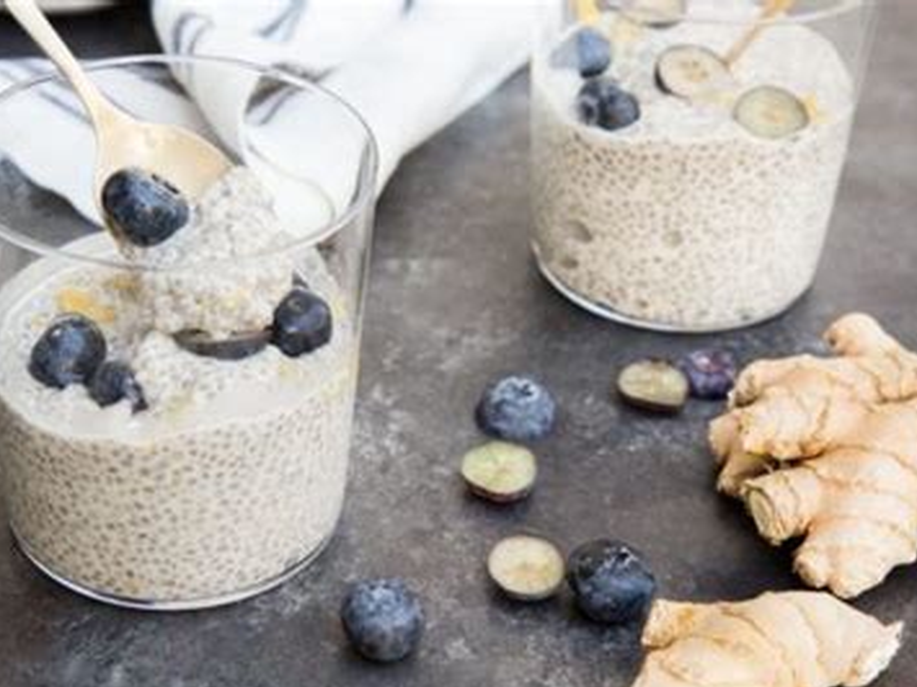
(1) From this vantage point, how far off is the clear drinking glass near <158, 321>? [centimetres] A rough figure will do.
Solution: Close to 48 centimetres.
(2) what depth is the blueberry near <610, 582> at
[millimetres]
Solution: Maybe 506 millimetres.
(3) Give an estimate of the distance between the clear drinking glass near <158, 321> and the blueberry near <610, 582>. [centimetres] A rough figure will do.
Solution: Just about 10 centimetres.
